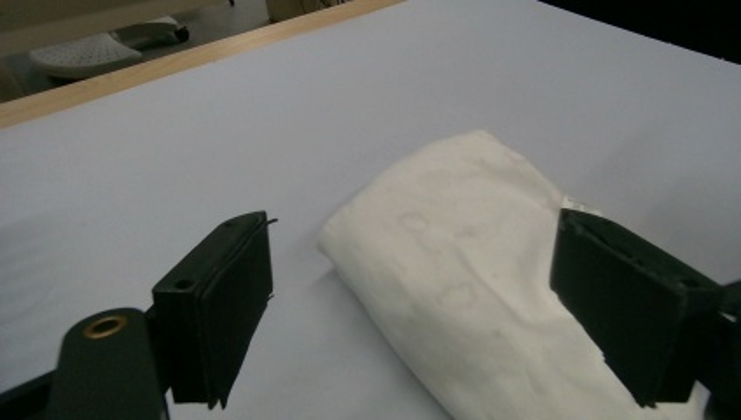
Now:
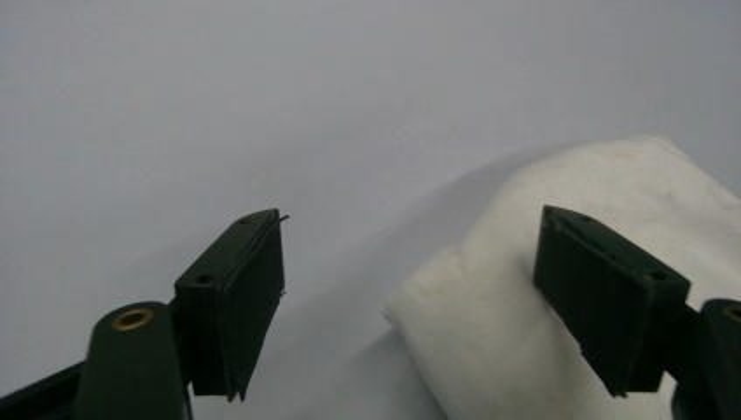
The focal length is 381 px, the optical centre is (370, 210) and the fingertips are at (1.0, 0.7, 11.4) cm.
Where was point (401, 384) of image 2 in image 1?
[335, 307]
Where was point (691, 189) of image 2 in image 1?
[494, 155]
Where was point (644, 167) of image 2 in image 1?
[467, 147]
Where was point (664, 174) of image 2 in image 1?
[483, 147]
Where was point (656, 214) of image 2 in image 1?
[474, 172]
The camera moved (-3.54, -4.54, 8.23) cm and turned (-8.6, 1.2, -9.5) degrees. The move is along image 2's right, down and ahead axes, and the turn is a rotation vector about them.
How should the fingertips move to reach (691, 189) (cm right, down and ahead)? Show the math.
In image 1: (494, 155)
Lens distortion: small
With the camera's turn undone = (494, 155) rotated by (8.6, -1.2, 9.5) degrees = (501, 117)
Parallax in x = 501 - 691 = -190 px
Pixels from centre = 501 - 370 = 131 px
Depth = (focal length * move right - pixels from centre * move ahead) / parallax = (381 * (-3.54) - 131 * 8.23) / (-190) = (-1348.74 - 1078.13) / (-190) = -2426.87 / (-190) = 12.8 cm
Right of the camera = (x - centre x) * depth / focal length = (691 - 370) * 12.8 / 381 = 10.8 cm
Down from the camera = (y - centre y) * depth / focal length = (189 - 210) * 12.8 / 381 = -0.7 cm
From the fingertips = (right, down, depth) - fingertips = (10.8, -0.7, 12.8) - (1.0, 0.7, 11.4) = (9.8, -1.4, 1.4) cm
Between the fingers? no
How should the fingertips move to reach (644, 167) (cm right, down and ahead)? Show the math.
In image 1: (467, 147)
Lens distortion: small
With the camera's turn undone = (467, 147) rotated by (8.6, -1.2, 9.5) degrees = (476, 104)
Parallax in x = 476 - 644 = -168 px
Pixels from centre = 476 - 370 = 106 px
Depth = (focal length * move right - pixels from centre * move ahead) / parallax = (381 * (-3.54) - 106 * 8.23) / (-168) = (-1348.74 - 872.38) / (-168) = -2221.12 / (-168) = 13.2 cm
Right of the camera = (x - centre x) * depth / focal length = (644 - 370) * 13.2 / 381 = 9.5 cm
Down from the camera = (y - centre y) * depth / focal length = (167 - 210) * 13.2 / 381 = -1.5 cm
From the fingertips = (right, down, depth) - fingertips = (9.5, -1.5, 13.2) - (1.0, 0.7, 11.4) = (8.5, -2.2, 1.8) cm
Between the fingers? no
